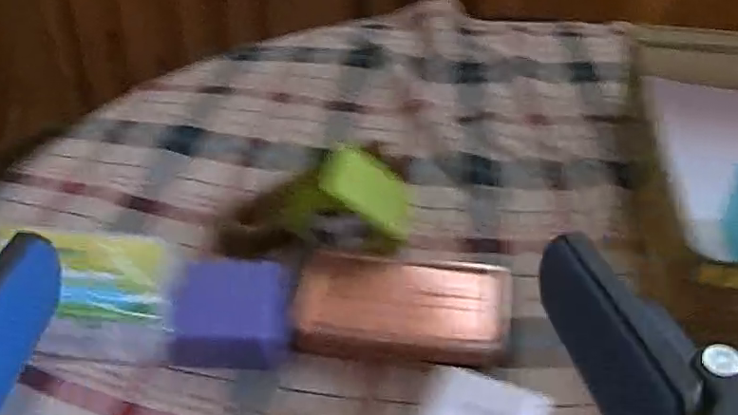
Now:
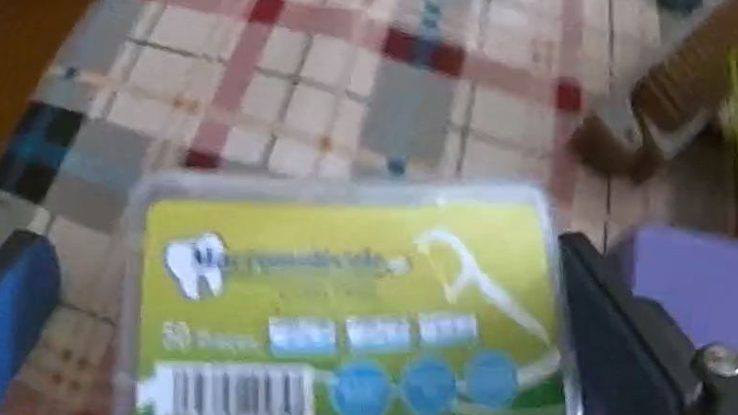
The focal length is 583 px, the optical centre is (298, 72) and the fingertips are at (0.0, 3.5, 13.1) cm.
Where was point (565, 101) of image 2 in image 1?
[214, 223]
